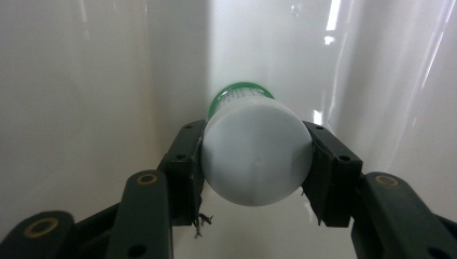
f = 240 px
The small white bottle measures 1.6 inches across.
